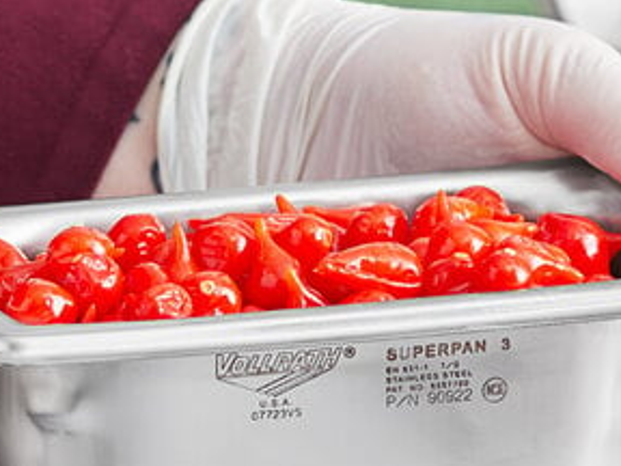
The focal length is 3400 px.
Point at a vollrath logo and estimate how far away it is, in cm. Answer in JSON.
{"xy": [279, 367], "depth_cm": 69.0}
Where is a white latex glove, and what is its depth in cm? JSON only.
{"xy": [432, 104], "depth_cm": 87.1}
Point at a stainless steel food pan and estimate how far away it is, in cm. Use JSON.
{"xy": [322, 406], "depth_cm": 69.8}
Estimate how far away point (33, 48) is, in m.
0.930
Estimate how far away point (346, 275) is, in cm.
72.6
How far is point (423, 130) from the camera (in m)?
0.877
